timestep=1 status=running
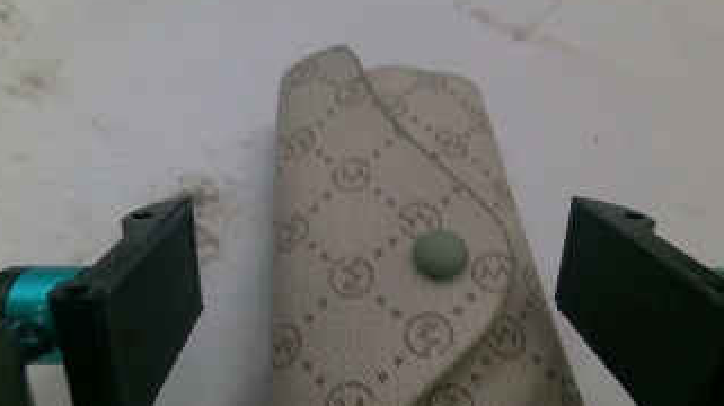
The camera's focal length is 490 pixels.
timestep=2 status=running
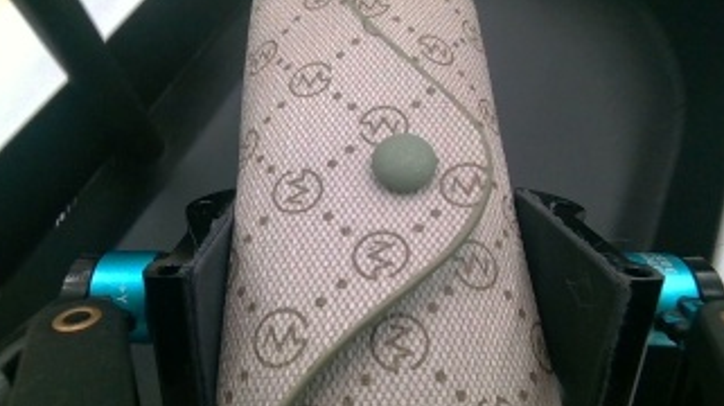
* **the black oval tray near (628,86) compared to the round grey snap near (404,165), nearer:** round grey snap
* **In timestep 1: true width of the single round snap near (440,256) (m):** 0.010
